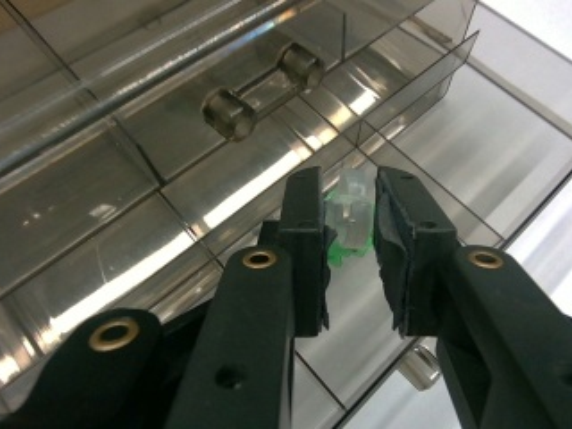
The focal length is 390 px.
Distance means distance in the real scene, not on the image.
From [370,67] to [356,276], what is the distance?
0.13 meters

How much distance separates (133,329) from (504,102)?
21.9 centimetres

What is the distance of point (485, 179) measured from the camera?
0.604 ft

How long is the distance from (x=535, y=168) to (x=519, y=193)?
0.02m

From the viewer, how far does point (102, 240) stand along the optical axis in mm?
187

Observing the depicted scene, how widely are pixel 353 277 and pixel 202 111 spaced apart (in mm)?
99

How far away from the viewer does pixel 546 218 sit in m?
0.17

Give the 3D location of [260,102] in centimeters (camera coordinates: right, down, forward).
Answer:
(-0.7, -3.0, 10.4)

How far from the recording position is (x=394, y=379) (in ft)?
0.48

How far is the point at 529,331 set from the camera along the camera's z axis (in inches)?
2.13

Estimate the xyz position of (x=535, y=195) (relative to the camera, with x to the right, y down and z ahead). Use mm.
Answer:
(121, -9, 177)

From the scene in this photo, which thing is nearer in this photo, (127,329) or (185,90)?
(127,329)

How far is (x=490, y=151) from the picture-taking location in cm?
19.2

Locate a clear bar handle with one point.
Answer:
(261, 88)

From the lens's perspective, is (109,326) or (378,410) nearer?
(109,326)

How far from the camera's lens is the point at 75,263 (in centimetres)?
18.3

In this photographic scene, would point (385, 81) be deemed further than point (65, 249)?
Yes

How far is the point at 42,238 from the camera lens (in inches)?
7.53
